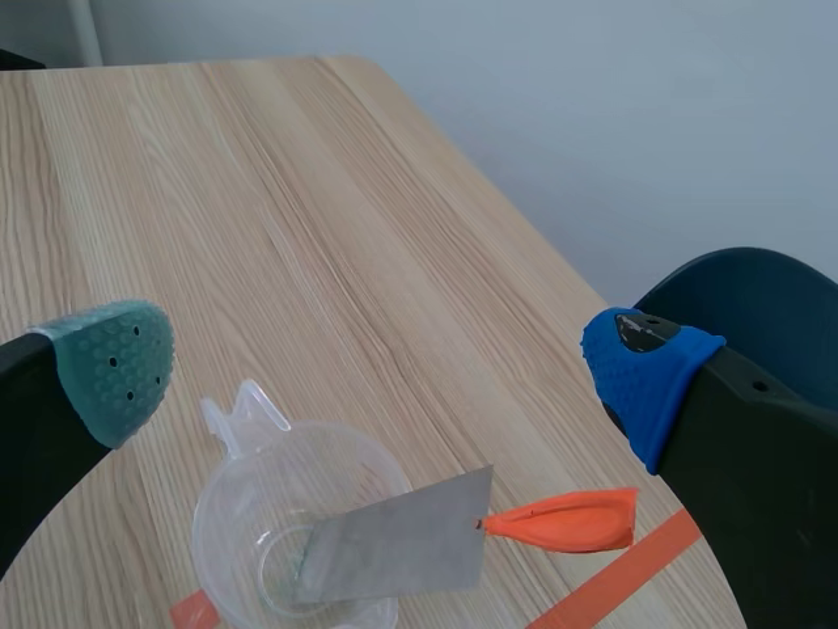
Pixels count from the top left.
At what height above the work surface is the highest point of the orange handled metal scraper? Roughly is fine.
7in.

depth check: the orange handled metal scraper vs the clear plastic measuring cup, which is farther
The clear plastic measuring cup.

